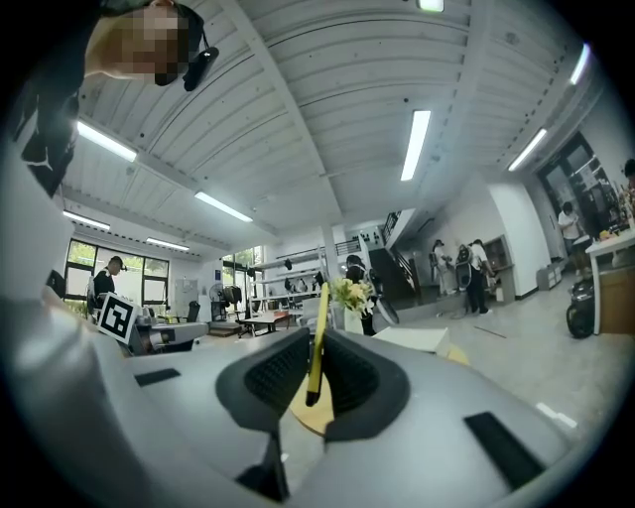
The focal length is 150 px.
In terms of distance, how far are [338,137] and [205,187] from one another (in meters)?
2.430

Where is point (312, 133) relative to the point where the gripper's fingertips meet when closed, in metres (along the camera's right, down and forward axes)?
(-0.082, -1.716, 1.601)

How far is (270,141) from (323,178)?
1013mm

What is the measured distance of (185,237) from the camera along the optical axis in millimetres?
3454

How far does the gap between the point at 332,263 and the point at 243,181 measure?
105.79 inches

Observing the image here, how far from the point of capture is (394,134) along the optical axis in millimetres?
1746

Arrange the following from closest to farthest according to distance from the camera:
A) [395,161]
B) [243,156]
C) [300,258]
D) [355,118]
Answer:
1. [355,118]
2. [243,156]
3. [395,161]
4. [300,258]

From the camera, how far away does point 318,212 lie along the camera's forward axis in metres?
3.867

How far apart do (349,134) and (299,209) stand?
2141mm

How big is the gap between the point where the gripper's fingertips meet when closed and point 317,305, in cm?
302.9

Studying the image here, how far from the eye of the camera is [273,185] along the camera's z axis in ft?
8.554

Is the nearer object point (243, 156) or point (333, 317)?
point (243, 156)

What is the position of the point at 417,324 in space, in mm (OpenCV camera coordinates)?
(2168, 1535, 2762)

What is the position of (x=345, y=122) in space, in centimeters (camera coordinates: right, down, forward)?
(36.0, -175.8, 157.8)

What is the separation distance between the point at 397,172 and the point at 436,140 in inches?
37.75

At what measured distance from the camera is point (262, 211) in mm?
3411

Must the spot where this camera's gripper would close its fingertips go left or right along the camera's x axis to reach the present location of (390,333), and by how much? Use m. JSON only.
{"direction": "right", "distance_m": 0.308}

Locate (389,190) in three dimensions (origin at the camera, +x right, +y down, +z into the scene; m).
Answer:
(1.670, -1.539, 3.168)

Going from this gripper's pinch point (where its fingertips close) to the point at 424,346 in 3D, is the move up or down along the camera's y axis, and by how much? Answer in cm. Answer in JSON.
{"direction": "down", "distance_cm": 23.4}

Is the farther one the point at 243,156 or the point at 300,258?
the point at 300,258

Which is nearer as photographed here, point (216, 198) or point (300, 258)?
point (216, 198)

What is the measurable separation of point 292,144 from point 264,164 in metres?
0.566

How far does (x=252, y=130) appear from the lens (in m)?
1.498

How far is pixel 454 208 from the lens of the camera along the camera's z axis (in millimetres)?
3267

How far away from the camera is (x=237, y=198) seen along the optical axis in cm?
276.3

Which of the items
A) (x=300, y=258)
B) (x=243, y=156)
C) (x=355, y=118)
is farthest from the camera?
(x=300, y=258)

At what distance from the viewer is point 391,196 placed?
11.369ft
